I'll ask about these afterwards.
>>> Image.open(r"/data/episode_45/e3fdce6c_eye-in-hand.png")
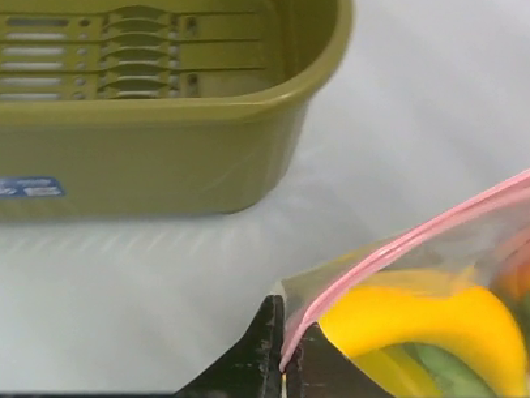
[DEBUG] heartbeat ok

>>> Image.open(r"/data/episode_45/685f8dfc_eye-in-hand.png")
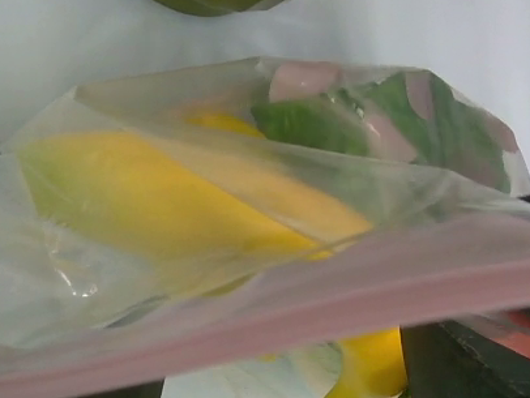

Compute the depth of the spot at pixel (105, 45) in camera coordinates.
about 0.227 metres
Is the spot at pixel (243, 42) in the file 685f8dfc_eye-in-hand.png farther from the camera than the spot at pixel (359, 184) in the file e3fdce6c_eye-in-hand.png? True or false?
false
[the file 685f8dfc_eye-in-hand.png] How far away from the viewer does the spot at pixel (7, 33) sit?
about 0.203 metres
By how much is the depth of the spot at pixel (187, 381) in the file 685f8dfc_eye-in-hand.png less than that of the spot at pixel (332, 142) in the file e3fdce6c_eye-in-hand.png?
0.195 metres
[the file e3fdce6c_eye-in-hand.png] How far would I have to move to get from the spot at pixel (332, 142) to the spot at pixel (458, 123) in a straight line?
about 0.119 metres
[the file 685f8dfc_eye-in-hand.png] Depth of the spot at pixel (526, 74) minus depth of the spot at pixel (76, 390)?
about 0.373 metres
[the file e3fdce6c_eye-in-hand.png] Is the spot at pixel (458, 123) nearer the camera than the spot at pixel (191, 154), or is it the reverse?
the spot at pixel (191, 154)
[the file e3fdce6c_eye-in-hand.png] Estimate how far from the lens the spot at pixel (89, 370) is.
about 0.331 metres
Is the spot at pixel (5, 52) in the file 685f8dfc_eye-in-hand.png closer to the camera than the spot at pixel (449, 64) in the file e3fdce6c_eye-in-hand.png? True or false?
true
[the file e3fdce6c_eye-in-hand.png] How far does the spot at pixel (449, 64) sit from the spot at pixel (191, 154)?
about 0.306 metres
